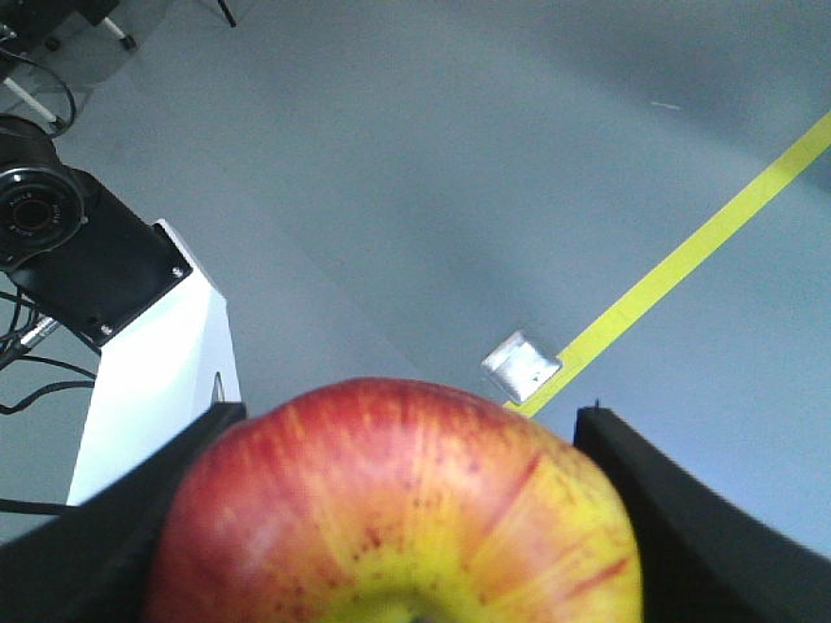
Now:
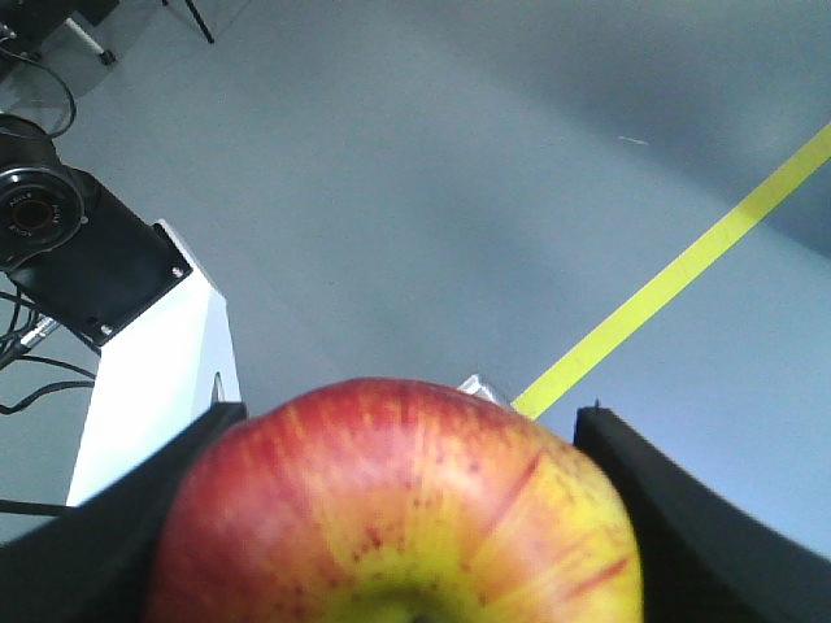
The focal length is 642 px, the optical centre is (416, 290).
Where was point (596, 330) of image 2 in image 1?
[638, 285]
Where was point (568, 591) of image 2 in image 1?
moved
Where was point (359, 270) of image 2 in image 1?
[395, 237]
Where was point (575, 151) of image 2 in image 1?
[607, 117]
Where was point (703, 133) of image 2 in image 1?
[734, 96]
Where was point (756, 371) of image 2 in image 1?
[800, 318]
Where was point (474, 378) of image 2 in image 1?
[516, 335]
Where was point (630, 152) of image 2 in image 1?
[662, 116]
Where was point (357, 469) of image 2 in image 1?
moved
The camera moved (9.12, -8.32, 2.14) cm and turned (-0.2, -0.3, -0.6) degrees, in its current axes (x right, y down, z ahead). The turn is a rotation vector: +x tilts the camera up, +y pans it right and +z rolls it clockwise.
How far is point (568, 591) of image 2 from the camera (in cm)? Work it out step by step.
In image 1: it moved, so can't triangulate
Estimated depth ≈ 7.8 cm
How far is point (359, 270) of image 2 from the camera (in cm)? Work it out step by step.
In image 1: (395, 237)
Lens distortion: small
Without the rotation = (395, 237) rotated by (0.2, 0.3, 0.6) degrees = (399, 235)
Shift in x = 399 - 359 = 40 px
Pixels from centre = 399 - 416 = -17 px
Depth = (focal length * move right - pixels from centre * move ahead) / shift = (642 * 9.12 - (-17) * 2.14) / 40 = (5855.04 - (-36.38)) / 40 = 5891.42 / 40 = 147.3 cm
